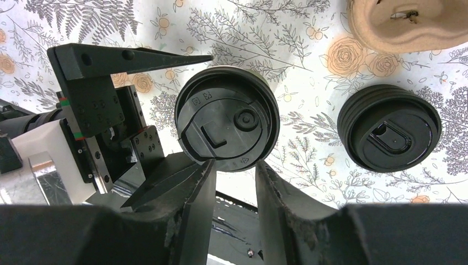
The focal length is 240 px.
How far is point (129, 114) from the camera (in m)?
0.237
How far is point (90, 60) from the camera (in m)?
0.155
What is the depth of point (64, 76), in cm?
14.9
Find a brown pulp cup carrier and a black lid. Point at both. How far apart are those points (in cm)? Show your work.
Brown pulp cup carrier: at (395, 26), depth ≈ 20.7 cm
Black lid: at (389, 121), depth ≈ 22.5 cm
Offset in the image plane ≈ 8.2 cm
Depth offset = 22.5 − 20.7 = 1.8 cm
Straight-line distance = √(offset in the image plane² + depth offset²) = √(8.2² + 1.8²) = 8.4 cm
